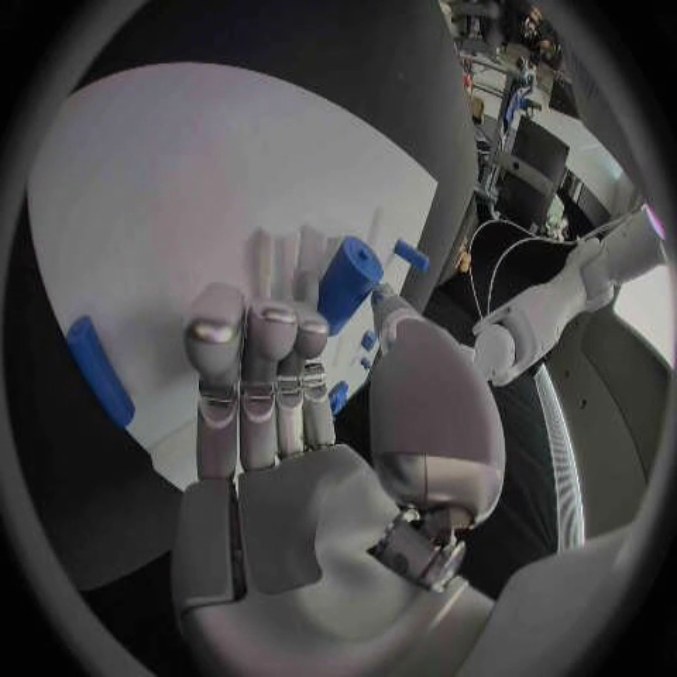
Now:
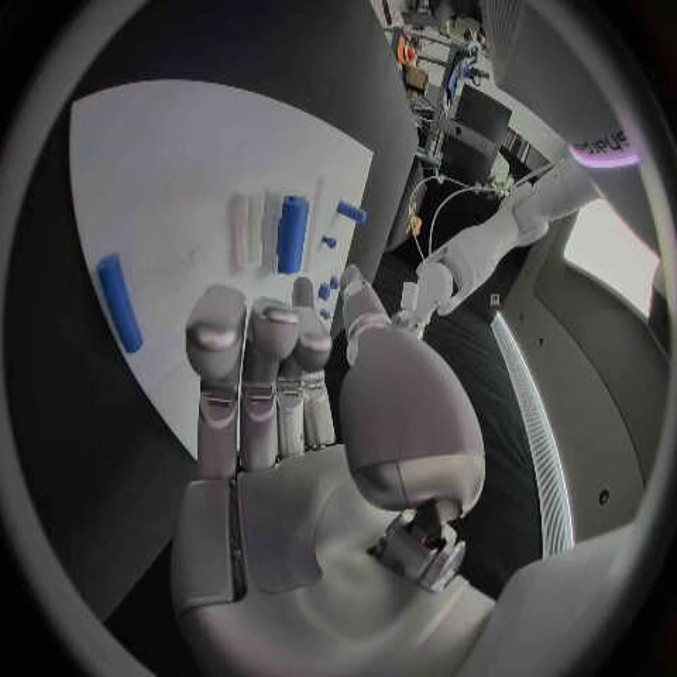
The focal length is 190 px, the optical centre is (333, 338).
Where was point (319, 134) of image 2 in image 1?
[379, 154]
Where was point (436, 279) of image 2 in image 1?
[495, 344]
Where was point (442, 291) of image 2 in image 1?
[501, 359]
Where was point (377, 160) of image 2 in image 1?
[440, 193]
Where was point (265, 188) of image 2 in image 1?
[303, 224]
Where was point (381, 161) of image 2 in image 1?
[443, 195]
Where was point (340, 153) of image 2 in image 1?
[403, 181]
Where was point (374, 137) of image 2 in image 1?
[439, 163]
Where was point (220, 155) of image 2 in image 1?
[232, 173]
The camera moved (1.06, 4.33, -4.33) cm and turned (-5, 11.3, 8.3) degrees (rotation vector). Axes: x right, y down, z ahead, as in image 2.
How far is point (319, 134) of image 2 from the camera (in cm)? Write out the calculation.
Match in image 1: (379, 154)
Lens distortion: too large to triangulate
Estimated depth ≈ 16.1 cm
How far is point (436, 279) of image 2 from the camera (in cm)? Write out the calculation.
Match in image 1: (495, 344)
Lens distortion: too large to triangulate
Estimated depth ≈ 32.4 cm
